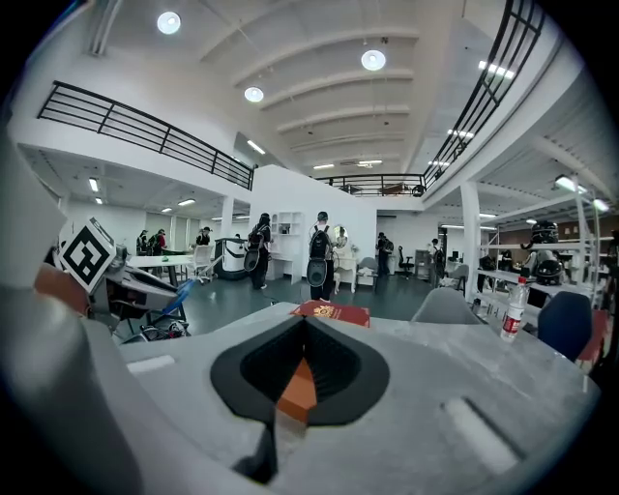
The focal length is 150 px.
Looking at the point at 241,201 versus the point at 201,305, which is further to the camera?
the point at 241,201

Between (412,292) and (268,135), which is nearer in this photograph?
(412,292)

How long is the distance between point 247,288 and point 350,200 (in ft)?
10.56

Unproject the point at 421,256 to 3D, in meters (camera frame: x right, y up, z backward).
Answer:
(4.450, -0.512, -4.828)

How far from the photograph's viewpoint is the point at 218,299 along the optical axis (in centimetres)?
223.5

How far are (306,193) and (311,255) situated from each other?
226.0 cm

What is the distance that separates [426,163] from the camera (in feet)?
18.85

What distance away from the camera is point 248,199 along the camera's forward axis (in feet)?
15.36

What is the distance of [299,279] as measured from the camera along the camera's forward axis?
383.5 cm

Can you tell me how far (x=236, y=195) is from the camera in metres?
4.25

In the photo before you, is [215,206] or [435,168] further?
[215,206]

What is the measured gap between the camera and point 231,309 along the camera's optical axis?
1.96 m

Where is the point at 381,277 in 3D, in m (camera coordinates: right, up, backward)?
(2.465, -1.138, -4.448)

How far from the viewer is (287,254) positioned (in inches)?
150.44

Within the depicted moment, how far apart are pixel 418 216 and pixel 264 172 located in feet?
19.60

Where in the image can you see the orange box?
(300,387)

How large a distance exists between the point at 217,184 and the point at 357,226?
4.01m

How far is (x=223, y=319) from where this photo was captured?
1.66 meters
